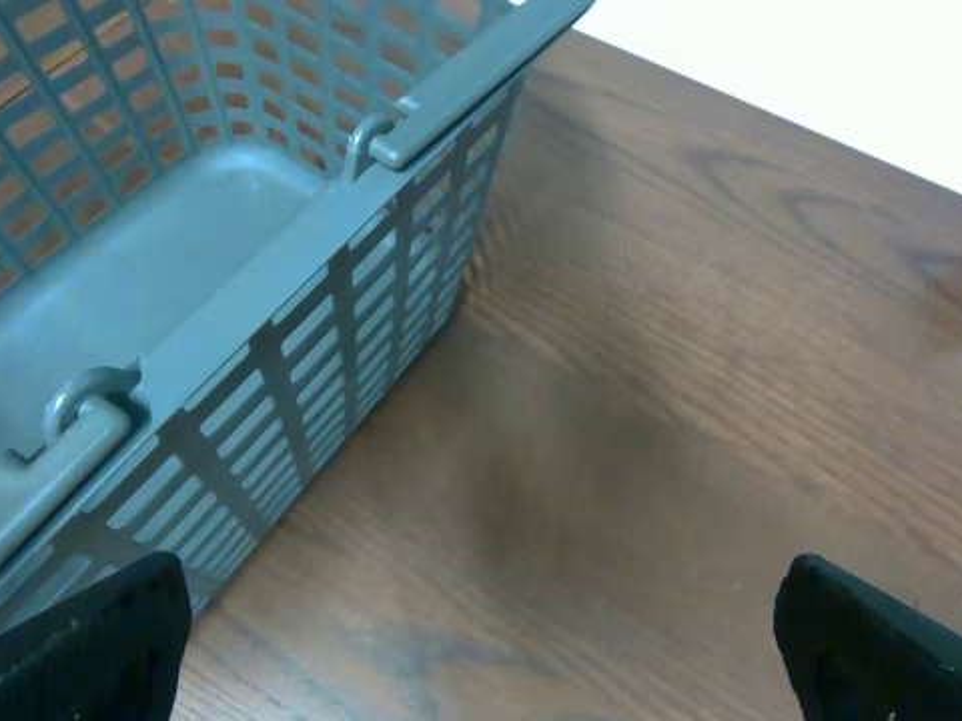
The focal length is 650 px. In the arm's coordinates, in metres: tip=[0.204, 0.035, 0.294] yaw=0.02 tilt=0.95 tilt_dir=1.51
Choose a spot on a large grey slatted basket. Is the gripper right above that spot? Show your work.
Large grey slatted basket: pixel (207, 319)
Where the gripper would land: (416, 677)
Gap right in the image ≈ -0.062 m
Gap up in the image ≈ 0.069 m
Image right, in the arm's axes = (cos(yaw), sin(yaw)) = (cos(0.02), sin(0.02)) = (1.000, 0.020)
Image up, in the arm's axes = (-sin(yaw), cos(yaw)) = (-0.020, 1.000)
Move = gap right × image right + gap up × image up = -0.062 × (1.000, 0.020) + 0.069 × (-0.020, 1.000) = (-0.063, 0.068) m
New position = tip + move = (0.204, 0.035) + (-0.063, 0.068) = (0.141, 0.103) m
Length of the move = √((-0.063)² + 0.068²) = 0.093 m
Lined up (within 0.02 m)? 0.093 ≥ 0.02, so no
